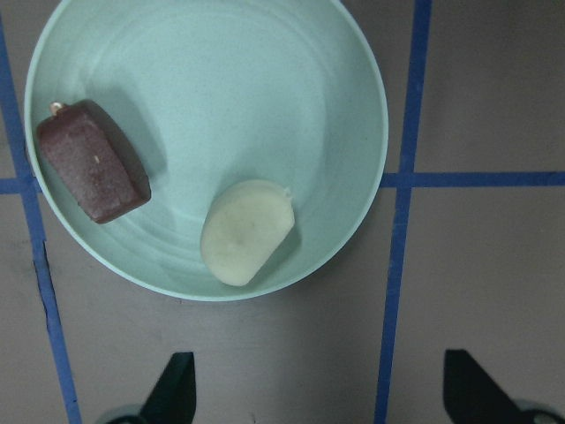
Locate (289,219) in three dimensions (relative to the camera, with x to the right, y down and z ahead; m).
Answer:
(0.002, 0.005, 0.233)

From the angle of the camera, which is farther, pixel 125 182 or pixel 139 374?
pixel 139 374

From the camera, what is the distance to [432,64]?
0.24 meters

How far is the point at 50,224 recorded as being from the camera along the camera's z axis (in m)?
0.27

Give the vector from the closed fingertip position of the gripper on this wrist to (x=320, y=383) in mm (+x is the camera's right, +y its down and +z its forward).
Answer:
(14, 75, 156)

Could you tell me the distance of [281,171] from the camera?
258mm

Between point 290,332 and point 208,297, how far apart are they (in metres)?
0.08

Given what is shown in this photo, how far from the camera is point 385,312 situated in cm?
29.8

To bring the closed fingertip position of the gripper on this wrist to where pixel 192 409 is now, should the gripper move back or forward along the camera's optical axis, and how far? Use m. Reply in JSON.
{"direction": "back", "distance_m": 0.020}

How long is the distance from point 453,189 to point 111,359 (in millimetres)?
271

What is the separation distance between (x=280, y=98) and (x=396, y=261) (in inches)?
5.40

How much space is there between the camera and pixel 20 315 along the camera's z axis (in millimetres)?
285

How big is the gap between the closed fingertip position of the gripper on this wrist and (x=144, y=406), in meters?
0.07

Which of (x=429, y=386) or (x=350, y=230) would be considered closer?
(x=350, y=230)

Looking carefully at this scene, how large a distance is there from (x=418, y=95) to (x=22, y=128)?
240mm

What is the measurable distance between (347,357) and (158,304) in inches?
5.72

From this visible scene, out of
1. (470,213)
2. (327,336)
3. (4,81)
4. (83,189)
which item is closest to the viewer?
(83,189)

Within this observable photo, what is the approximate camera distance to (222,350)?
11.90 inches

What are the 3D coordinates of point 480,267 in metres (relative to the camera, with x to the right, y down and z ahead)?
(0.138, 0.040, 0.290)

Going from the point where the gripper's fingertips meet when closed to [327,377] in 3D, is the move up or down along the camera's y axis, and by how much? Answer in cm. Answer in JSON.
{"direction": "down", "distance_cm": 7.0}

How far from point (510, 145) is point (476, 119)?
30 millimetres

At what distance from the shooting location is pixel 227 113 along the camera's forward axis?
24.5 centimetres

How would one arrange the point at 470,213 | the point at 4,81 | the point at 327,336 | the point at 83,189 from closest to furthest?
the point at 83,189
the point at 4,81
the point at 470,213
the point at 327,336

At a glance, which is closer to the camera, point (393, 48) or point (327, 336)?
point (393, 48)

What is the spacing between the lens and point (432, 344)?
0.31m

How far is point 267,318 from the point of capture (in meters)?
0.29

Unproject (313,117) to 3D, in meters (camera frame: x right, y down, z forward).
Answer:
(0.017, -0.057, 0.248)
